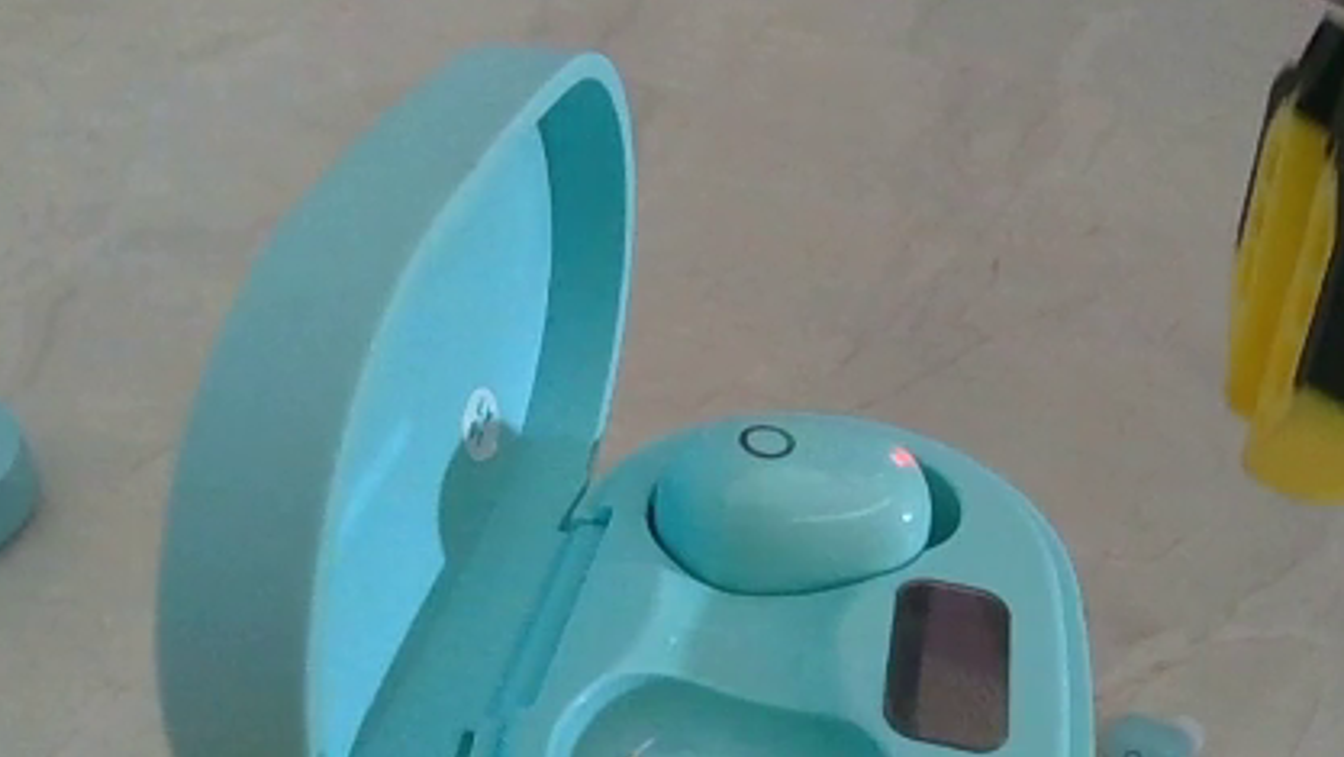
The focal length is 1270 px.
### From the camera's viewpoint, would 'go left of the earbud seen at (788, 504)' be a good hint for finding the lid?
Yes

### An arm moving in from the image's left side grabs the first object it reaches horizontally. Which is it, the lid or the earbud seen at (788, 504)?
The lid

